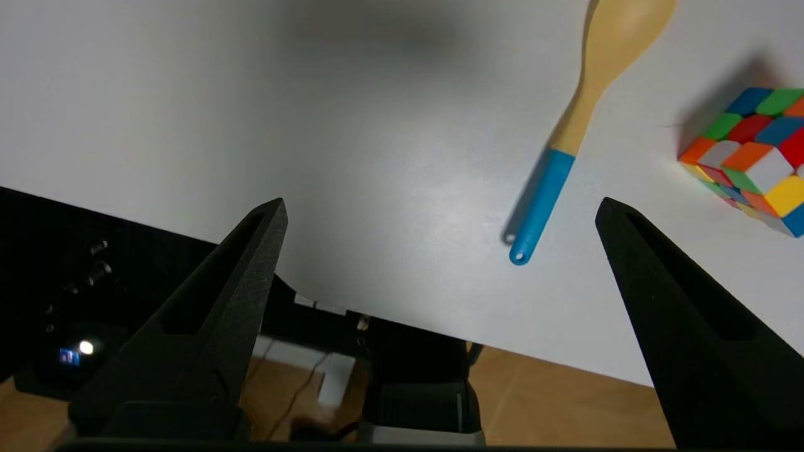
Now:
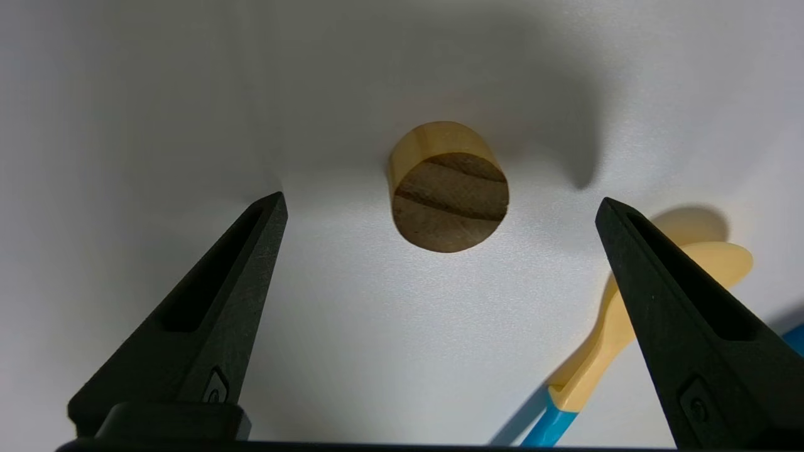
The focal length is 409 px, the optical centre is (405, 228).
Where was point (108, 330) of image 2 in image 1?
[249, 55]
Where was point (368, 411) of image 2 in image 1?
[410, 171]
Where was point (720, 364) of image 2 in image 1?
on the gripper
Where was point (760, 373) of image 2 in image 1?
on the gripper
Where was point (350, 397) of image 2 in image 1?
[398, 151]
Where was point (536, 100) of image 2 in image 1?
out of view
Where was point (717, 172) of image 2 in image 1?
out of view
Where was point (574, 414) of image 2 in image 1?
[571, 158]
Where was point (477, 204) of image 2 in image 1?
out of view
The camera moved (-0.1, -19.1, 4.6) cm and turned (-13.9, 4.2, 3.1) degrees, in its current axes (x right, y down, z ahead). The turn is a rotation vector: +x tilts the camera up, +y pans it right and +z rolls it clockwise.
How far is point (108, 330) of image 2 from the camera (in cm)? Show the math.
Same point in image 1: (249, 55)
Lens distortion: small
With the camera's turn undone = (249, 55) rotated by (13.9, -4.2, -3.1) degrees = (173, -76)
Disparity in y = -76 − 330 = -406 px
Pixels from centre = -76 − 228 = -304 px
Depth = (focal length × move down − pixels from centre × move ahead) ÷ disparity = (409 × (-19.1) − (-304) × 4.6) ÷ (-406) = (-7811.9 − (-1398.4)) ÷ (-406) = -6413.5 ÷ (-406) = 15.8 cm
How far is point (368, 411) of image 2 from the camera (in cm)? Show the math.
Same point in image 1: (410, 171)
Lens distortion: small
With the camera's turn undone = (410, 171) rotated by (13.9, -4.2, -3.1) degrees = (373, 65)
Disparity in y = 65 − 411 = -346 px
Pixels from centre = 65 − 228 = -163 px
Depth = (focal length × move down − pixels from centre × move ahead) ÷ disparity = (409 × (-19.1) − (-163) × 4.6) ÷ (-346) = (-7811.9 − (-749.8)) ÷ (-346) = -7062.1 ÷ (-346) = 20.4 cm
